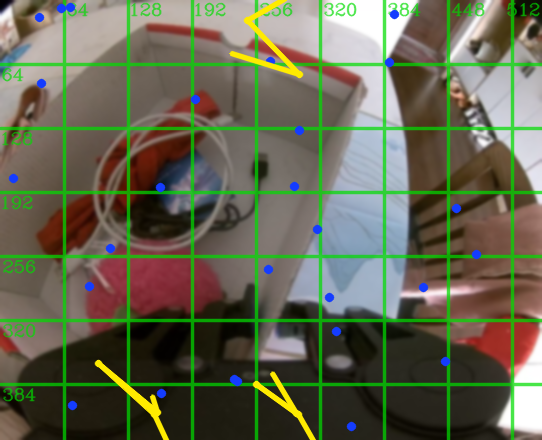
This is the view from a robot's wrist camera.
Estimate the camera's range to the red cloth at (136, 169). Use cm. Close to 16.7 centimeters.
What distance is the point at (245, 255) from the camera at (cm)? 20.8 centimeters or so.
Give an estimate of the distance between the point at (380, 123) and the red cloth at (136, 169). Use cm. ~27.6 centimeters
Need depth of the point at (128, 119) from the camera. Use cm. About 22.4 centimeters.
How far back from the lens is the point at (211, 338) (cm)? Depth: 7.0 centimeters.
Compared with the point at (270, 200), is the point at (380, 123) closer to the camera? no
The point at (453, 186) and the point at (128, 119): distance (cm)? Roughly 79.3 centimeters in a straight line.
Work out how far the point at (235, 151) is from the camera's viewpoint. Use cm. Depth: 24.0 centimeters.
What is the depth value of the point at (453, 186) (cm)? Approximately 58.7 centimeters.
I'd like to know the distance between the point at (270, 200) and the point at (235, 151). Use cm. It's about 6.3 centimeters.
